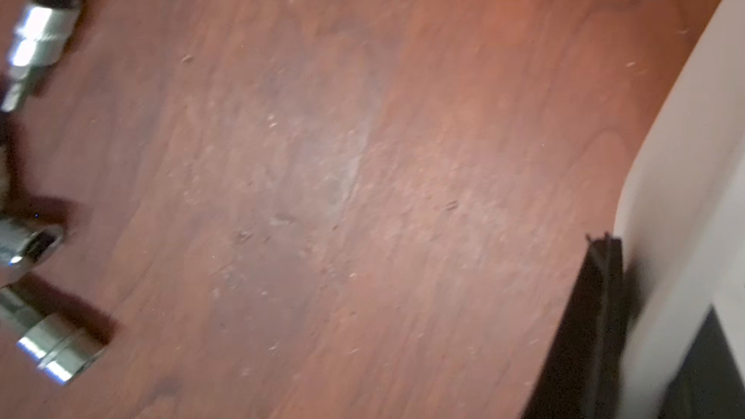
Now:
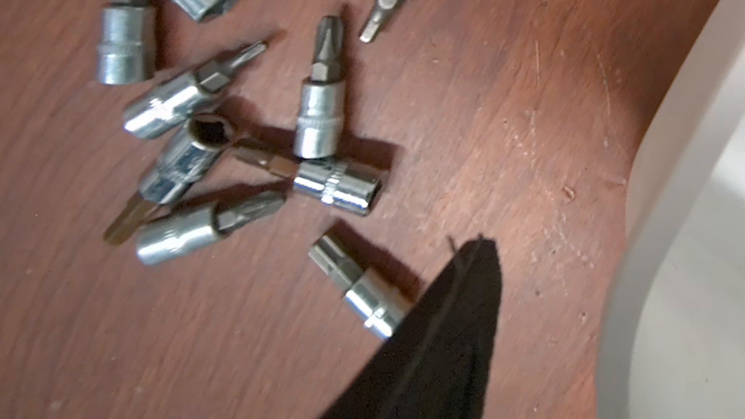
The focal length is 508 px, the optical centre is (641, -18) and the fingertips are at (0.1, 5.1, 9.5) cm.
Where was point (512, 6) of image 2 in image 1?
[159, 64]
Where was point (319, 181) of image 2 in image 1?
out of view
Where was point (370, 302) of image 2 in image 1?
[44, 346]
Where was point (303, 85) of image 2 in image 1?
out of view
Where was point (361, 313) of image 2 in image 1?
[35, 357]
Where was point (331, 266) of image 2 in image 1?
[8, 315]
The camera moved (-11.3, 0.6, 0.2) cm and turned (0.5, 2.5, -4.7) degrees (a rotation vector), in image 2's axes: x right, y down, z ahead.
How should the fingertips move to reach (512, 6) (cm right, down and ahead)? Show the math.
In image 1: (159, 64)
Lens distortion: small
Without the rotation = (159, 64) rotated by (-0.5, -2.5, 4.7) degrees = (109, 30)
Parallax in x = 109 - 512 = -403 px
Pixels from centre = 109 - 641 = -532 px
Depth = (focal length * move right - pixels from centre * move ahead) / parallax = (508 * (-11.3) - (-532) * 0.2) / (-403) = (-5740.4 - (-106.4)) / (-403) = -5634 / (-403) = 14.0 cm
Right of the camera = (x - centre x) * depth / focal length = (512 - 641) * 14.0 / 508 = -3.6 cm
Down from the camera = (y - centre y) * depth / focal length = (6 - (-18)) * 14.0 / 508 = 0.7 cm
Offset = (right, down, depth) - fingertips = (-3.6, 0.7, 14.0) - (0.1, 5.1, 9.5) = (-3.7, -4.4, 4.5) cm
Between the fingers? no
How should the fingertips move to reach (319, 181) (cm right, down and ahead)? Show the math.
In image 1: out of view, so can't triangulate
Depth ≈ 13.0 cm
Right of the camera ≈ -8.2 cm
Down from the camera ≈ 4.8 cm
Offset = (right, down, depth) - fingertips = (-8.2, 4.8, 13.0) - (0.1, 5.1, 9.5) = (-8.3, -0.3, 3.5) cm
Between the fingers? no
